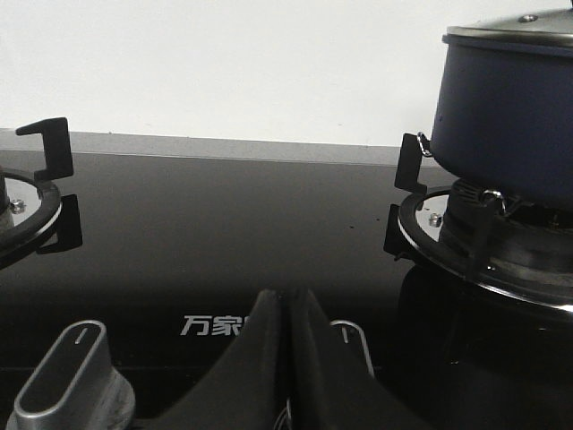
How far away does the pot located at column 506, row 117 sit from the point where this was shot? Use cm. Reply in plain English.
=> Roughly 25.4 centimeters from the viewpoint.
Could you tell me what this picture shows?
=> It shows a black gas stove with two burners and silver knobs, a dark blue lidded pot on the right burner, and a dark gripper reaching in from the bottom.
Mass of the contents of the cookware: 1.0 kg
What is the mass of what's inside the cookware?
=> The contents have a mass of 1.0 kg.
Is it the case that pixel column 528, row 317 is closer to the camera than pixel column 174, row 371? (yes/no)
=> no
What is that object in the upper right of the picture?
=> A dark blue pot with a lid
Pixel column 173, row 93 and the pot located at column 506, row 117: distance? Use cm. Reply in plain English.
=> Approximately 39.5 centimeters.
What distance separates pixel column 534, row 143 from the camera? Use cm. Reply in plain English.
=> About 24.6 centimeters from the camera.
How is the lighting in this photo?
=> Dim, with a brighter wall behind
